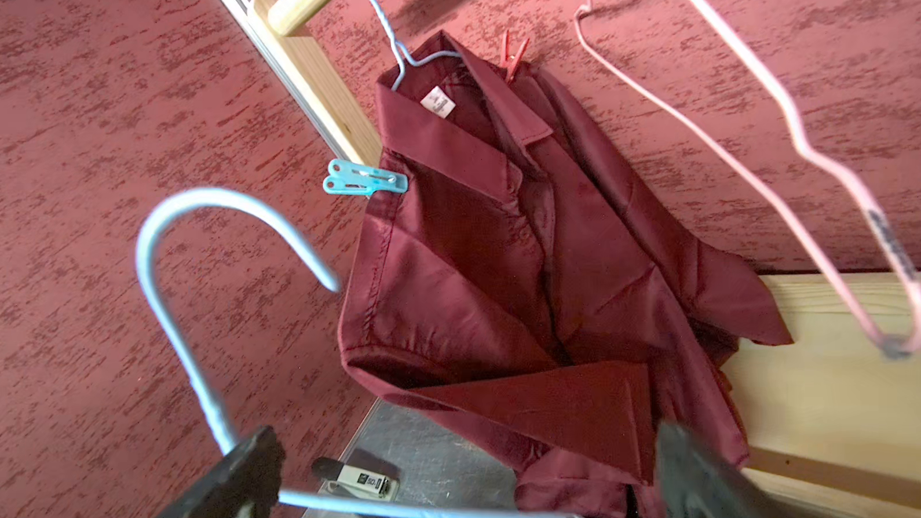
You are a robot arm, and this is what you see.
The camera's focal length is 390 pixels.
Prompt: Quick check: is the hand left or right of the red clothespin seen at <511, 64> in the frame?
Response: Left

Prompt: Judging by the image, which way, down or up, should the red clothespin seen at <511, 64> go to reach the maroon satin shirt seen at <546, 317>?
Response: Down

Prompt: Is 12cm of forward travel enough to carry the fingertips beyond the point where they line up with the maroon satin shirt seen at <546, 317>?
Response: Nope

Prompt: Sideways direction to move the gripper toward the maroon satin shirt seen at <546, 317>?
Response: Right

